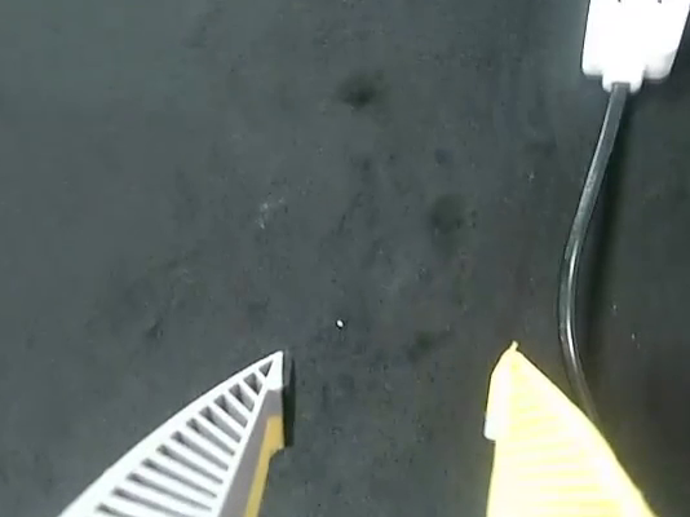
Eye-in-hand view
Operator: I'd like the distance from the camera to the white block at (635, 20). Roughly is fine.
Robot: 0.19 m.
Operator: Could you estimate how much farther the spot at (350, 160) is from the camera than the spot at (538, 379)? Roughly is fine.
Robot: 0.11 m.
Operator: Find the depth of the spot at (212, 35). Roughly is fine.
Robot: 0.27 m.
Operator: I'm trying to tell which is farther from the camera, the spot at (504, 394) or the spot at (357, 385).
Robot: The spot at (357, 385).
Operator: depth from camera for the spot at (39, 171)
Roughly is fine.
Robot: 0.27 m.
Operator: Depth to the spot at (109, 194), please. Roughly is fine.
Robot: 0.25 m.
